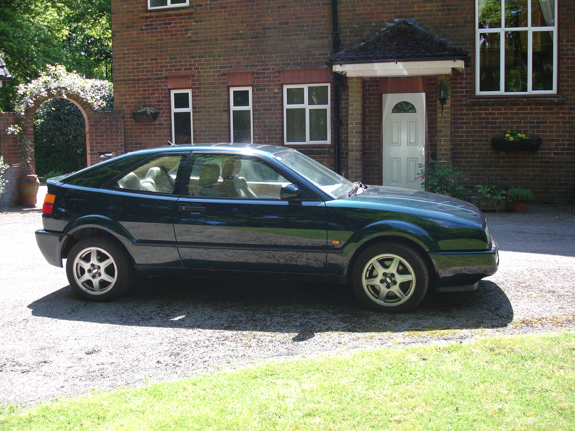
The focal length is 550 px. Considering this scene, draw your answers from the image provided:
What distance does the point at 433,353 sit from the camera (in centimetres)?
397

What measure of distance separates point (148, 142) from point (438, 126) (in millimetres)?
7774

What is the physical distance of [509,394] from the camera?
3.27m

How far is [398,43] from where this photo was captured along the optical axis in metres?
12.1

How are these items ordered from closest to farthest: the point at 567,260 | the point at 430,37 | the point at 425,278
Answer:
the point at 425,278 < the point at 567,260 < the point at 430,37

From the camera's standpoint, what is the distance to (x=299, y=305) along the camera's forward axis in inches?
211

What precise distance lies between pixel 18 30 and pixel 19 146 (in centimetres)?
1669

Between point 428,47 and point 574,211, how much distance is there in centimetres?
463

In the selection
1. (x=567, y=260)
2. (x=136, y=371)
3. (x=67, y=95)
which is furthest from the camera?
(x=67, y=95)

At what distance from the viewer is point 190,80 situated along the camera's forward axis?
1452 centimetres

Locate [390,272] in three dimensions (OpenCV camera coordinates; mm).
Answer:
(926, 515, 4930)

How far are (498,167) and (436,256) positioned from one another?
8764 mm

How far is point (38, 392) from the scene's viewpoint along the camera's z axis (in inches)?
140

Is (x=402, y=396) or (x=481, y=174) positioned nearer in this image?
(x=402, y=396)

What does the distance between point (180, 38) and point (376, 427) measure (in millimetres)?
13357

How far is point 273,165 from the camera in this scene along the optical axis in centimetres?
531

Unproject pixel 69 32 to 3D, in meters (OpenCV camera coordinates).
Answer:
(-14.78, -12.42, 37.28)

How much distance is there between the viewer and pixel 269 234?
5098 mm

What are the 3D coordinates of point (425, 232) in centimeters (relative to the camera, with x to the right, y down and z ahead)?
(122, 15, 485)

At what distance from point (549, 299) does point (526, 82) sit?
8.79 m

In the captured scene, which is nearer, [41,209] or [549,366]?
[549,366]

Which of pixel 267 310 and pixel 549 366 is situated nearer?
pixel 549 366

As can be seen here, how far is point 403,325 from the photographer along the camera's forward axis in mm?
4668
